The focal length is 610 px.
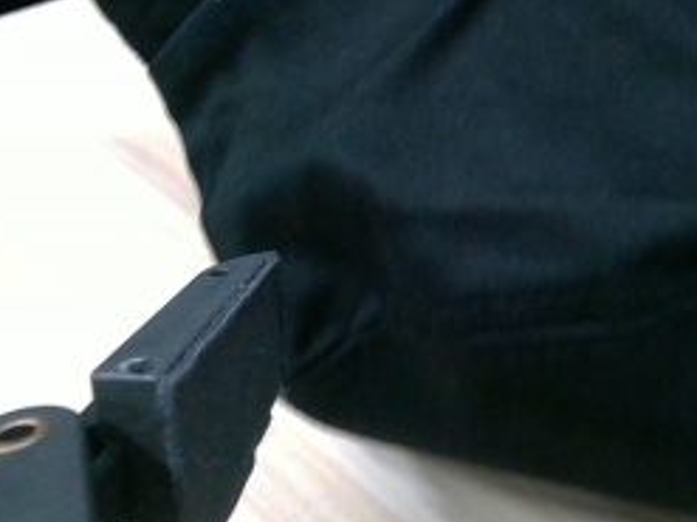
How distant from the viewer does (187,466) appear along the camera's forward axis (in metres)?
0.07

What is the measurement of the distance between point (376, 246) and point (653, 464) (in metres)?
0.08

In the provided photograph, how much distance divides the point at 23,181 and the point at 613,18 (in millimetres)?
327

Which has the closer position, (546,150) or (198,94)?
(546,150)

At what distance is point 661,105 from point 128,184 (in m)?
0.28

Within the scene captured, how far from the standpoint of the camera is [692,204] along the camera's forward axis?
0.10 m

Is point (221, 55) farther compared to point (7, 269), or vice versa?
point (7, 269)

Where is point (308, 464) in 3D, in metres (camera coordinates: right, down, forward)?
(-0.011, 0.060, 0.185)

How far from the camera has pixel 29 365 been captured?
0.24 m

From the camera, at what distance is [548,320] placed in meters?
0.12

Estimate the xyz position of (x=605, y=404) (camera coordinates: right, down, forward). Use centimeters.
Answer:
(5.3, 3.0, 12.2)

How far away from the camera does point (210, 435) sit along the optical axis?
3.01 inches

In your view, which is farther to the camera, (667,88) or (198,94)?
(198,94)

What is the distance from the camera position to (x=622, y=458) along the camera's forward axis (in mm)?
129

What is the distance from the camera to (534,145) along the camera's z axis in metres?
0.12

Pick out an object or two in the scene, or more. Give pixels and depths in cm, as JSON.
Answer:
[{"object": "rounded crown", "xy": [551, 117], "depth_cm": 11.6}]

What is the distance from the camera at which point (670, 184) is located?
0.10 meters

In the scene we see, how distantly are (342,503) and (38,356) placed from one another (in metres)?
0.14
